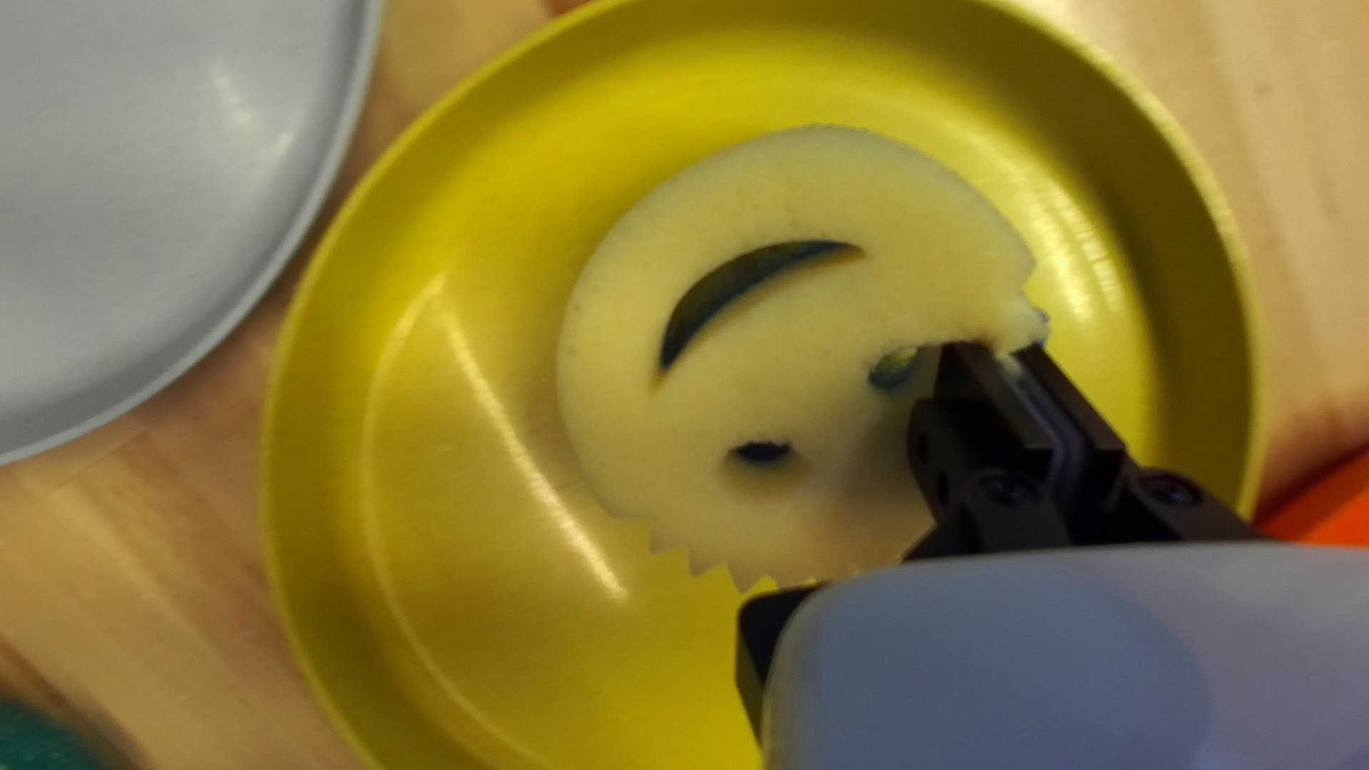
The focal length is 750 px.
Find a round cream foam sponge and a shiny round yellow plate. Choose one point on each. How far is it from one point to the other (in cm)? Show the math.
Round cream foam sponge: pixel (798, 314), depth ≈ 14.5 cm
Shiny round yellow plate: pixel (415, 585), depth ≈ 20.9 cm
Gap in the image plane ≈ 11.8 cm
Depth gap = 20.9 - 14.5 = 6.4 cm
Straight-line distance = √(gap in the image plane² + depth gap²) = √(11.8² + 6.4²) = 13.4 cm
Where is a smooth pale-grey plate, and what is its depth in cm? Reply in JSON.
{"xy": [127, 187], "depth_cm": 17.6}
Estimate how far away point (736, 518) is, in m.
0.17
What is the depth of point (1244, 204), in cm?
20.2
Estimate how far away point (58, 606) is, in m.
0.21
